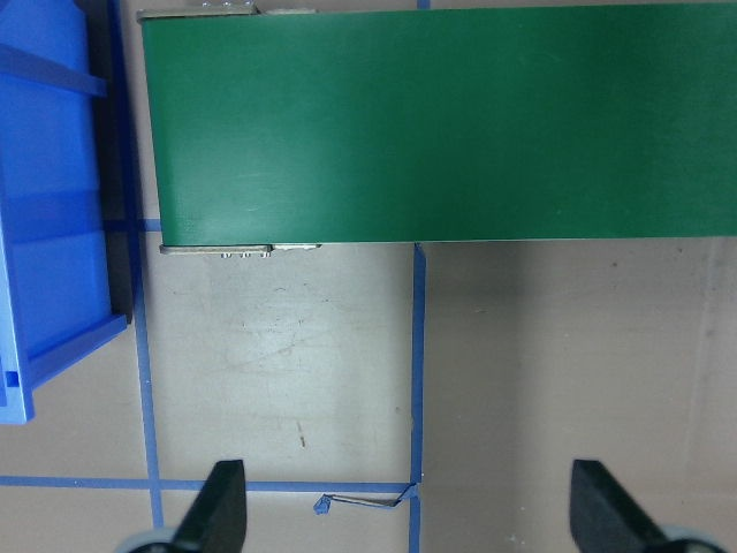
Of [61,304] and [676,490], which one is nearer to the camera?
[61,304]

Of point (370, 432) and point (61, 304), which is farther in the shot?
point (370, 432)

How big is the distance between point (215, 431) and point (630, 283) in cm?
38.0

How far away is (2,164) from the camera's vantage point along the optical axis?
1.039ft

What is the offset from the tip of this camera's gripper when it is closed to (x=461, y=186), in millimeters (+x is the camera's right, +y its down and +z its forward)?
(49, -121, 203)

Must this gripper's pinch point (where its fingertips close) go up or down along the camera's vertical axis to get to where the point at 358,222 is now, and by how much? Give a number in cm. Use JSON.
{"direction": "up", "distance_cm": 9.6}

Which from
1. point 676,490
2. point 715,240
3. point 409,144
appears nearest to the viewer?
point 409,144

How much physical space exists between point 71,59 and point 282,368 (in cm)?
28.8

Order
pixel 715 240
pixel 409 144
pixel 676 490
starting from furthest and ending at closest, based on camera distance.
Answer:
pixel 676 490 → pixel 715 240 → pixel 409 144

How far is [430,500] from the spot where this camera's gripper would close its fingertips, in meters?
0.359

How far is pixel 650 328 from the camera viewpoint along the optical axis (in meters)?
0.450

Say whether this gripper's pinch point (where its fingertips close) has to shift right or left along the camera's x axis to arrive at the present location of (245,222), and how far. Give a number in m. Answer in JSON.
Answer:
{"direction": "left", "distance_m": 0.100}

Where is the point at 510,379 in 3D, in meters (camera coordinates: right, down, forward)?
(0.120, 0.087, 0.462)

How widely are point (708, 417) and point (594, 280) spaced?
163mm

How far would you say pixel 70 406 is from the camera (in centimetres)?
47.8

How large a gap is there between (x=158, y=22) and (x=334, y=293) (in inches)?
9.20

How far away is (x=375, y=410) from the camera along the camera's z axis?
0.471 meters

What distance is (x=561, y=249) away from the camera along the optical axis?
0.439 meters

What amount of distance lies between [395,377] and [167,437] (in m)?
0.213

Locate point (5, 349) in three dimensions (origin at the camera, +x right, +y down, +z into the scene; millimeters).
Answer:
(-221, 43, 320)

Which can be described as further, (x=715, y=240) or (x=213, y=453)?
(x=213, y=453)

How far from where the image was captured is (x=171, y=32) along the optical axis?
349 millimetres

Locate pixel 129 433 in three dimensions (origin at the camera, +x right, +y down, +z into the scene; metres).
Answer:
(-0.218, 0.140, 0.481)

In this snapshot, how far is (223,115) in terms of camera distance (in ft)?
1.179

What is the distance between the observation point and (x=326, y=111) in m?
0.357

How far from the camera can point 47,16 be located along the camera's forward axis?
0.356m

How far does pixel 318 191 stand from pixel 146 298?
0.642ft
